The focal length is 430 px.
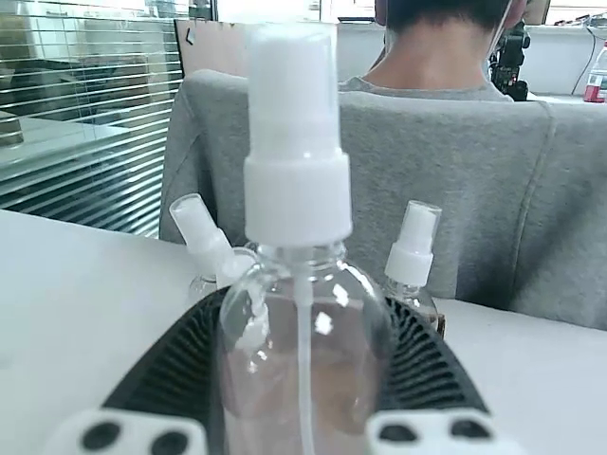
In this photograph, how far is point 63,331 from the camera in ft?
1.16

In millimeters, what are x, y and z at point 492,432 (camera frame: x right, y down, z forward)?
(31, 35, 73)

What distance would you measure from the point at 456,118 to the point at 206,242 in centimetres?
23.5

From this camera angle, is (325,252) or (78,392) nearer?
(325,252)

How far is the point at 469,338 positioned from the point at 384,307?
0.29 m

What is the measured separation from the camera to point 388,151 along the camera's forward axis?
14.73 inches

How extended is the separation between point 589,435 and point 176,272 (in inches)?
14.55

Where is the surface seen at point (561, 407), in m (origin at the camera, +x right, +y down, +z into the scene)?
(0.174, 0.125, 0.299)

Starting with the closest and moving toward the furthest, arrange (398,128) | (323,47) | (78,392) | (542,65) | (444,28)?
1. (323,47)
2. (78,392)
3. (398,128)
4. (444,28)
5. (542,65)

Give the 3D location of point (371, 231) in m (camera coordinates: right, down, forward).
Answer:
(0.057, 0.004, 0.406)

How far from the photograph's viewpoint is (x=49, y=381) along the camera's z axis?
305mm

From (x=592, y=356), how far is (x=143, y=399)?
379mm

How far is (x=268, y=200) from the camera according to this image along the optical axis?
89mm

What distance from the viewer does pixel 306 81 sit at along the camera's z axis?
0.267 feet

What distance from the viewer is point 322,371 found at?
0.09 meters

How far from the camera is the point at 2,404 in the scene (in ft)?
0.93

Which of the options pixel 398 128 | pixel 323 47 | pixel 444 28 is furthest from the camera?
pixel 444 28

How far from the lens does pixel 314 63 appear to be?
8.1 centimetres

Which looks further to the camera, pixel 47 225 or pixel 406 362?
pixel 47 225

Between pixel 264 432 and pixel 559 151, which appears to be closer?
pixel 264 432

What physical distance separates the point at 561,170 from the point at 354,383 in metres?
0.34

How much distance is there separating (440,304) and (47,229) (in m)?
0.46

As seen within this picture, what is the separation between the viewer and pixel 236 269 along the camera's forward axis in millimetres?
237
